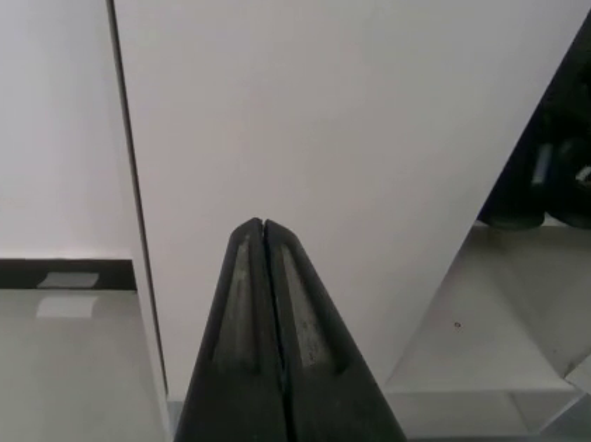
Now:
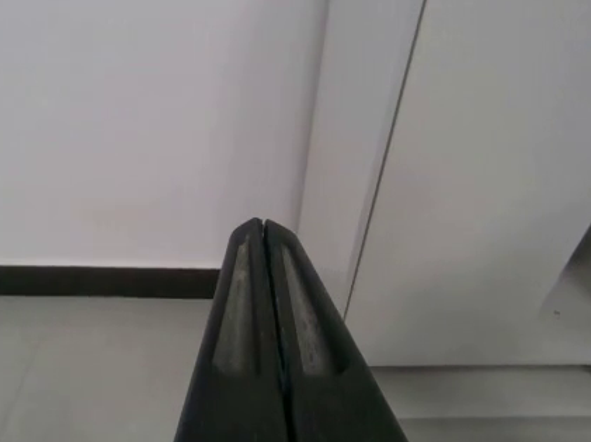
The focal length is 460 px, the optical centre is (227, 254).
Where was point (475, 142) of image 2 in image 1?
[282, 163]
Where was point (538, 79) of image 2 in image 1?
[351, 83]
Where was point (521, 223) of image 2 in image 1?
[370, 254]
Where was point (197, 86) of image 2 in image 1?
[21, 62]
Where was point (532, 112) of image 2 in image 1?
[353, 126]
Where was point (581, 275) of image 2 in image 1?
[502, 276]
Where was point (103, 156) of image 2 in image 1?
out of view
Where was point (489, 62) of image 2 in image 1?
[274, 62]
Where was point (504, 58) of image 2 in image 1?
[296, 56]
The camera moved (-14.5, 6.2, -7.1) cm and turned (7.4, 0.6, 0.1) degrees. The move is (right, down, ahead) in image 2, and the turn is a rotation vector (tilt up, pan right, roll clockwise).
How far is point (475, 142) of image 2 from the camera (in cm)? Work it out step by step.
In image 1: (282, 163)
Lens distortion: small
Corrected for the turn = (282, 163) rotated by (-7.4, -0.6, -0.1) degrees = (276, 224)
Parallax in x = 276 - 475 = -199 px
Pixels from centre = 276 - 227 = 49 px
Depth = (focal length * move right - pixels from centre * move ahead) / parallax = (460 * (-14.5) - 49 * (-7.1)) / (-199) = (-6670 - (-347.9)) / (-199) = -6322.1 / (-199) = 31.8 cm
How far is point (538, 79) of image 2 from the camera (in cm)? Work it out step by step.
In image 1: (351, 83)
Lens distortion: small
Corrected for the turn = (351, 83) rotated by (-7.4, -0.6, -0.1) degrees = (341, 148)
Parallax in x = 341 - 538 = -197 px
Pixels from centre = 341 - 227 = 114 px
Depth = (focal length * move right - pixels from centre * move ahead) / parallax = (460 * (-14.5) - 114 * (-7.1)) / (-197) = (-6670 - (-809.4)) / (-197) = -5860.6 / (-197) = 29.7 cm
